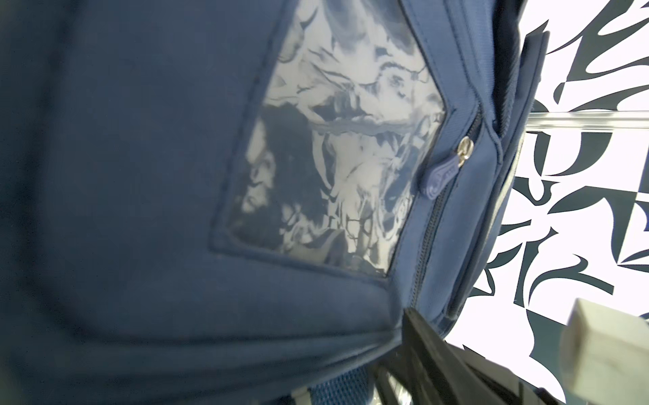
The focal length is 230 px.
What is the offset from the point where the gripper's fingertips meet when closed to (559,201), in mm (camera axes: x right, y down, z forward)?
(599, -32, 501)

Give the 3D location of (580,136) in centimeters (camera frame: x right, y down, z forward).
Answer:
(64.6, -14.0, 58.9)

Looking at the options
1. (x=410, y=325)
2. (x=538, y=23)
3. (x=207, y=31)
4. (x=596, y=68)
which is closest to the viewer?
(x=207, y=31)

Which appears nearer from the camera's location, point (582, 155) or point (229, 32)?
point (229, 32)

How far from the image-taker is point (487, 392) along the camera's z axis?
0.06 m

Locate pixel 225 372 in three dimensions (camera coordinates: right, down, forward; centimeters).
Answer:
(-3.2, 4.9, 6.8)

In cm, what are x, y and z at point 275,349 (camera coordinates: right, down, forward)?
(-2.1, 5.3, 8.3)

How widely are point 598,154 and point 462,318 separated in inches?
20.98

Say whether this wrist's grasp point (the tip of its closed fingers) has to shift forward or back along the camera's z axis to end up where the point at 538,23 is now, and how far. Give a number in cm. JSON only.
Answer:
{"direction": "forward", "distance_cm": 28.6}

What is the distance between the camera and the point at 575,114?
58.3 cm

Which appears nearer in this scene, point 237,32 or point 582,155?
point 237,32

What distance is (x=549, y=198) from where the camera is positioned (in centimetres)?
61.0

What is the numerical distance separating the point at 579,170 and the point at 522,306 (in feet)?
1.19

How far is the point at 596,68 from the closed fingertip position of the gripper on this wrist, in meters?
0.68

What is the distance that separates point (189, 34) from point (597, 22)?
590 millimetres

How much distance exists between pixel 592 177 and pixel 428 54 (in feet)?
2.55

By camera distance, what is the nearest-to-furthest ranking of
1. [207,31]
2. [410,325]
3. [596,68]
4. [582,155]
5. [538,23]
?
1. [207,31]
2. [410,325]
3. [538,23]
4. [596,68]
5. [582,155]

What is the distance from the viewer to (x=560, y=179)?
0.60 metres

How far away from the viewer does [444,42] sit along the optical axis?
0.09 meters

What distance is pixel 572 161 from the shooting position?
59.2cm

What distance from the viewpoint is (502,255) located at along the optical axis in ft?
2.14

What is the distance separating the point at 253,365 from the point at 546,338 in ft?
2.67

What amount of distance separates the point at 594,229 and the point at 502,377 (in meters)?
0.69

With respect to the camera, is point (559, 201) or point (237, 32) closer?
point (237, 32)

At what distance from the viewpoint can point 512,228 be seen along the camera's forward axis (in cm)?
64.8

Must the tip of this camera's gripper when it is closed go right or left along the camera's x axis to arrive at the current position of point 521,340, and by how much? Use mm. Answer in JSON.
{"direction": "right", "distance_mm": 503}

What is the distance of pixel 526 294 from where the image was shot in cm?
61.0
